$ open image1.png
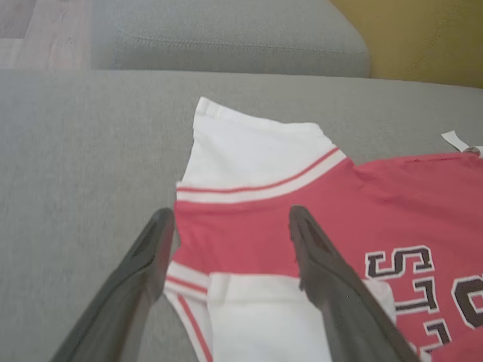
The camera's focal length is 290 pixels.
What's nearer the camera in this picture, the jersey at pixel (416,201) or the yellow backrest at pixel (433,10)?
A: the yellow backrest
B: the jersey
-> B
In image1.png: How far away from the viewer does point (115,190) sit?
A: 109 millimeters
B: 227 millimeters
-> B
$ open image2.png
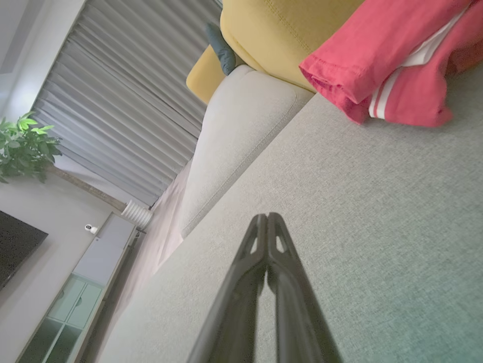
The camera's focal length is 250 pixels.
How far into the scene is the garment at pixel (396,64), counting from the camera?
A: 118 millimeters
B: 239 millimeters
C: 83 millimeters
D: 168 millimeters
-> D
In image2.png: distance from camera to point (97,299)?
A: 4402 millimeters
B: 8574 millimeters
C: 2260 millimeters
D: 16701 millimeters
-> C
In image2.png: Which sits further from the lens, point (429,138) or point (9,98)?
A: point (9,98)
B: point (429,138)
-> A
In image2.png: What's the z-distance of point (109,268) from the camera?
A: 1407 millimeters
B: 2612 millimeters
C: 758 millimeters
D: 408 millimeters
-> B
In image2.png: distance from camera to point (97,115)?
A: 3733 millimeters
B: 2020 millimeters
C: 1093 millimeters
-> A
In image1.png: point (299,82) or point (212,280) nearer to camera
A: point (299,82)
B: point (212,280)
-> B
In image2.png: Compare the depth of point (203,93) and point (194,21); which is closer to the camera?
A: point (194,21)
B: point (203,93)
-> B
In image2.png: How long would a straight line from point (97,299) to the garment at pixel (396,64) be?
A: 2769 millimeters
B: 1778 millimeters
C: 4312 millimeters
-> A
